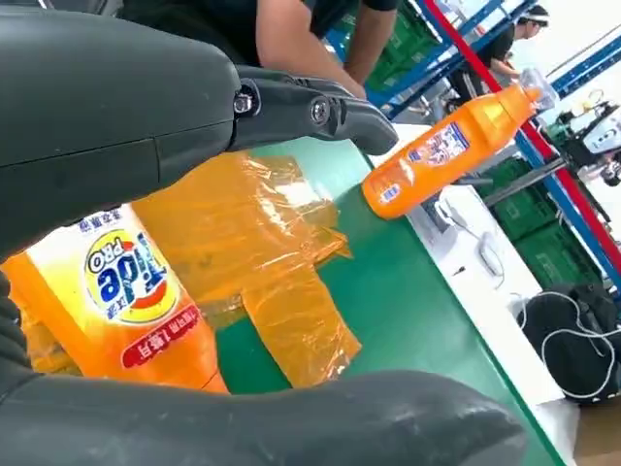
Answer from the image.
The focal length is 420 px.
depth reading for pixel (503, 118):
59.5 centimetres
distance camera to pixel (532, 247):
223.9 centimetres
pixel (115, 288) vs pixel (574, 345) closest:
pixel (115, 288)
nearer of pixel (502, 107) and pixel (620, 359):
pixel (502, 107)
pixel (147, 276) distance from viewpoint:
26.2 centimetres
pixel (574, 345)–pixel (620, 359) distance:
8.1 centimetres
